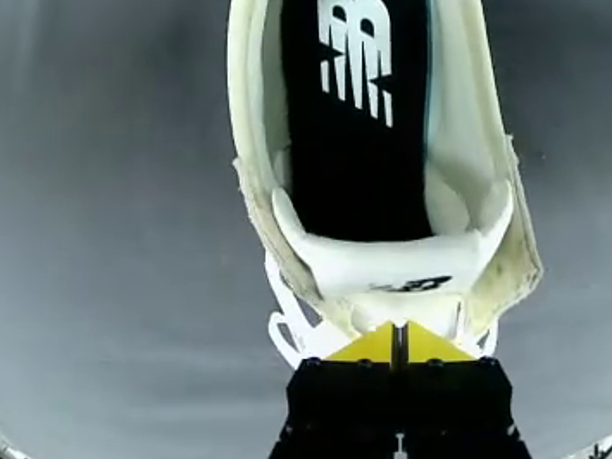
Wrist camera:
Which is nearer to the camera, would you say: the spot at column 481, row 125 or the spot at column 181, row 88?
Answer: spot at column 481, row 125
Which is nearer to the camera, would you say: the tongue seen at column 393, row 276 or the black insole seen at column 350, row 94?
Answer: tongue
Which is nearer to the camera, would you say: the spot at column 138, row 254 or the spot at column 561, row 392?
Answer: spot at column 138, row 254
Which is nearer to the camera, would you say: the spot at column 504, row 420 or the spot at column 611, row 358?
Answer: spot at column 504, row 420
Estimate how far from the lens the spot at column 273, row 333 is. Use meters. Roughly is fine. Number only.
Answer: 0.23
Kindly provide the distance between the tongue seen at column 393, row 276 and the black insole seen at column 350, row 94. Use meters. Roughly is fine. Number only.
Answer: 0.08
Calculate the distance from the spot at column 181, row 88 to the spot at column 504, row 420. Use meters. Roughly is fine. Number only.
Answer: 0.19
